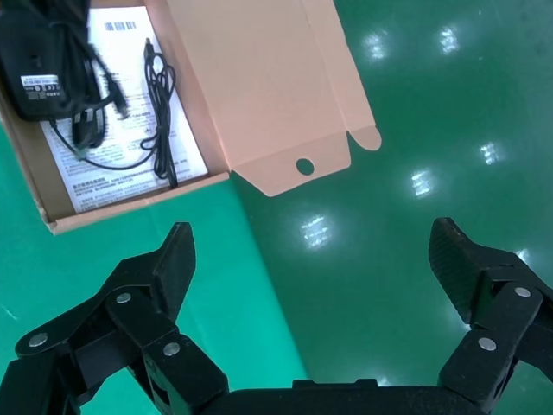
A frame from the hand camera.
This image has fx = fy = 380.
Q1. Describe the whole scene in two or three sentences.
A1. An open cardboard box sits at the upper left, holding a printed white sheet, black cables and a black device with a label. The surfaces around it are green, with a brighter area on the left and a darker, shiny area on the right. Black gripper fingers reach in from the bottom of the view.

Q2. farther from camera: the box @ (265, 79) than the spot at pixel (15, 256)? Write 1 for yes and 0 for no.
A2. 1

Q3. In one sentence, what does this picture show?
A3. A black gripper is positioned over green surfaces near an open cardboard box containing black electronics and cables.

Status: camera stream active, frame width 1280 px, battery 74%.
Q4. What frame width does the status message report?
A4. The reported frame width is 1280 px.

Q5. What's the z-distance of the point @ (30, 66) from the camera? No need to be exact.
A5. 34 centimeters

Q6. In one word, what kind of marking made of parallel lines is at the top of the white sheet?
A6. Barcode

